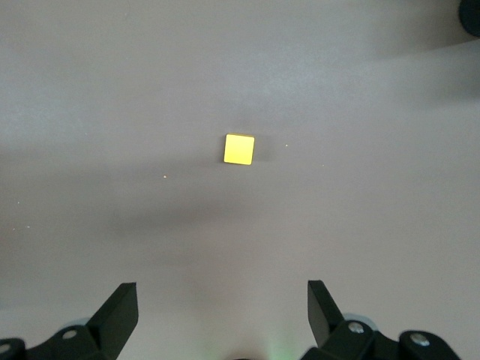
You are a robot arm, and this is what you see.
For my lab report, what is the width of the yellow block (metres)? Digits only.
0.052
